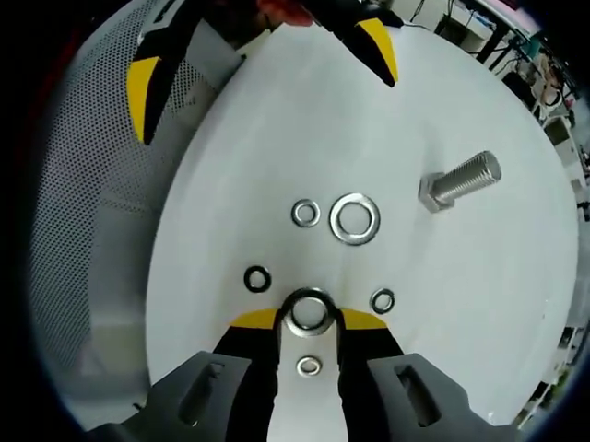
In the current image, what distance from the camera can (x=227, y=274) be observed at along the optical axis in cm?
12.8

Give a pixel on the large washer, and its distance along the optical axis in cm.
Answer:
(309,312), 12.3 cm

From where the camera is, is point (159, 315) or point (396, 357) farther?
point (159, 315)

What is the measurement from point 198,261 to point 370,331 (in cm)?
12.3

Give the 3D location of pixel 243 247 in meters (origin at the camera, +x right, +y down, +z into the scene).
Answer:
(-0.040, 0.015, 0.130)

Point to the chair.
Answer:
(84, 184)

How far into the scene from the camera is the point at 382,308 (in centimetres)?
12.1

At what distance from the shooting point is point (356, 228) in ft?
0.42

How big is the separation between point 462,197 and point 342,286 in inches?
5.21

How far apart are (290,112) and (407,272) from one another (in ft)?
0.50

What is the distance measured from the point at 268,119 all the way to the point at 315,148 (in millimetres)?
49

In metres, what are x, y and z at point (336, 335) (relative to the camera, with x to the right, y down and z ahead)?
(0.024, 0.077, 0.120)

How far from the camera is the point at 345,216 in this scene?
130 mm

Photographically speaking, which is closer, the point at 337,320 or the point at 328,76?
the point at 337,320

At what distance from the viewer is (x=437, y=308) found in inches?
4.69

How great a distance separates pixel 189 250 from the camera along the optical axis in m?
0.13

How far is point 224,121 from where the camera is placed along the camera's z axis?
144 mm

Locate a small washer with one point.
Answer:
[256, 277]

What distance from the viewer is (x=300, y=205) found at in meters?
0.13
